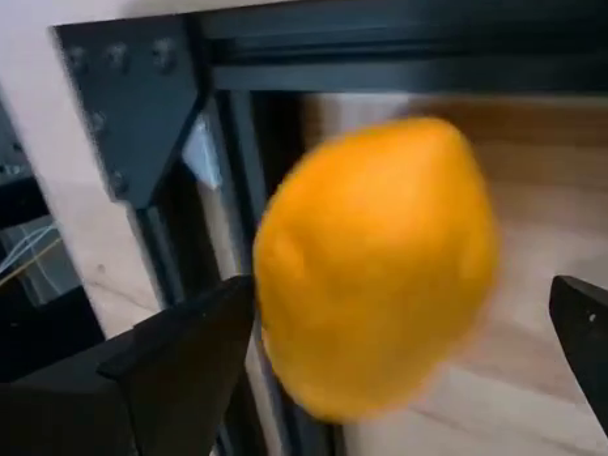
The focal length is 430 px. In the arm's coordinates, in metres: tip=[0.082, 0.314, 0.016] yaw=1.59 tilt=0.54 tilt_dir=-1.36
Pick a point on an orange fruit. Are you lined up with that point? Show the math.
Orange fruit: at (373, 268)
Spot straight below the gripper: (407, 298)
Offset right in the image ≈ 0.002 m
Offset up in the image ≈ 0.021 m
Image right, in the arm's axes = (cos(yaw), sin(yaw)) = (cos(1.59), sin(1.59)) = (-0.019, 1.000)
Image up, in the arm's axes = (-sin(yaw), cos(yaw)) = (-1.000, -0.019)
Move = offset right · image right + offset up · image up = 0.002 · (-0.019, 1.000) + 0.021 · (-1.000, -0.019) = (-0.021, 0.002) m
Target = tip + move = (0.082, 0.314) + (-0.021, 0.002) = (0.061, 0.316) m
Length of the move = √((-0.021)² + 0.002²) = 0.021 m
Lined up (within 0.02 m)? 0.021 ≥ 0.02, so no
